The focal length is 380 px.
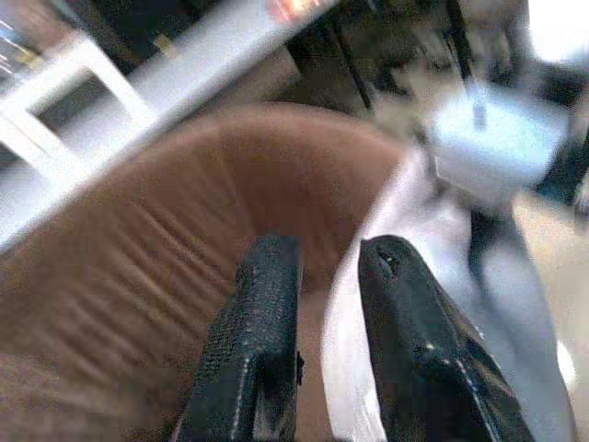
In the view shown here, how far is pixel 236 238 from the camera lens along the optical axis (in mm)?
628

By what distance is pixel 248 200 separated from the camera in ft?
1.982

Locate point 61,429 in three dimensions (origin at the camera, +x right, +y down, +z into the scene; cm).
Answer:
(-33.6, 29.5, 52.7)

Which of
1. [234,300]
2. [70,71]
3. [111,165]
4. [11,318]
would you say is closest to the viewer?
[234,300]

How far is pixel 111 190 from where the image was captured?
60.8 centimetres

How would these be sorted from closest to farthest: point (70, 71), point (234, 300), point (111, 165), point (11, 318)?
point (234, 300) < point (11, 318) < point (111, 165) < point (70, 71)

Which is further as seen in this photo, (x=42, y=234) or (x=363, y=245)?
(x=42, y=234)

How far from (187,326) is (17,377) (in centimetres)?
23.8

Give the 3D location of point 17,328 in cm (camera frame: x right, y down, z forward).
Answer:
(-41.0, 15.6, 54.2)

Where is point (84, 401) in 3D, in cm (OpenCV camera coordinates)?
(-32.0, 27.1, 55.6)

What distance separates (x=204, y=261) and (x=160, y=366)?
0.621 feet

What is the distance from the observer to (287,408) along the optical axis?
66 millimetres

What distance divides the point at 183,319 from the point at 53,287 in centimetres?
20.1

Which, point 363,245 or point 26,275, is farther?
point 26,275

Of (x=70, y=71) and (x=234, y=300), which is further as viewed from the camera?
(x=70, y=71)

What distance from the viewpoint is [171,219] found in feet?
2.001

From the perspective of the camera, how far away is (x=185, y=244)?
2.024 feet

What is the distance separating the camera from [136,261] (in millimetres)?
601

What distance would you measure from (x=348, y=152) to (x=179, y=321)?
39.3 centimetres

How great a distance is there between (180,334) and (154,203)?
224 millimetres

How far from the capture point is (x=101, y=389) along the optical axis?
57.4 cm

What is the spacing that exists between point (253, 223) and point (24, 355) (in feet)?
1.254

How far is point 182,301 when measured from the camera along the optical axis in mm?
626
